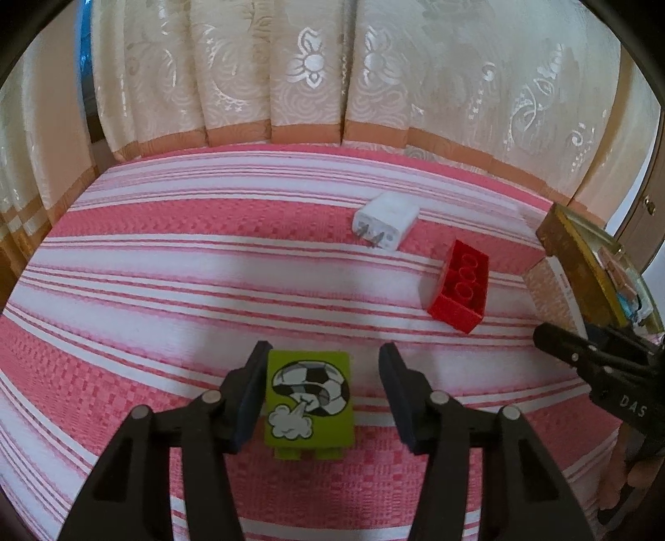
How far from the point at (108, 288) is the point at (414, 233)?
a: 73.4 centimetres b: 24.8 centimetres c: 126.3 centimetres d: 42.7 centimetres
b
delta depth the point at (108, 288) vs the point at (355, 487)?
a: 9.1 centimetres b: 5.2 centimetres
b
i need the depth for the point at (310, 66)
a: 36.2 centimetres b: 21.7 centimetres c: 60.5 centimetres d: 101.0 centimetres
b
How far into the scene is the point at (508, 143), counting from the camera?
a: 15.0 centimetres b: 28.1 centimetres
b
